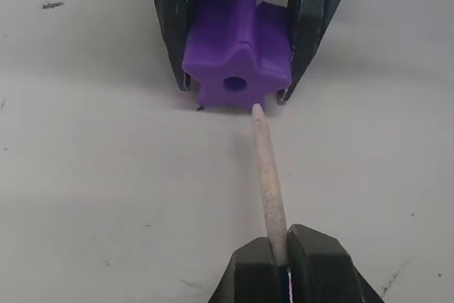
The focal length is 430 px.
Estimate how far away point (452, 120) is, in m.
0.147
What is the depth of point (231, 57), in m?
0.116
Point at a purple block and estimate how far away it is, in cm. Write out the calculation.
Pixel: (236, 57)
Opposite edges: (187, 42), (289, 42)
Size in the image = 289 - 187 = 102 px
Physical size: about 3.0 cm
Depth = focal length * physical size / size in the image = 430 * 3.0 / 102 = 12.6 cm
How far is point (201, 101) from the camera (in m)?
0.135
